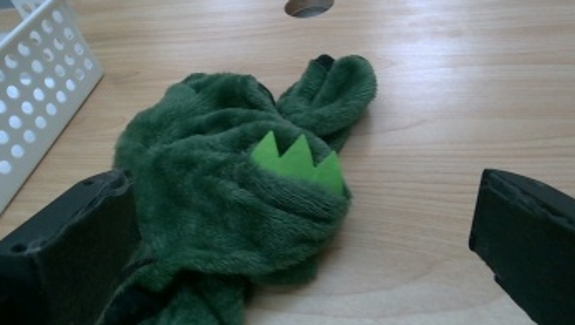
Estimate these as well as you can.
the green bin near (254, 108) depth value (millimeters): Not in view
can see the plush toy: Yes
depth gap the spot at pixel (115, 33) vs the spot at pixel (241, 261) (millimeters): 233
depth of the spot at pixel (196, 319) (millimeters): 162
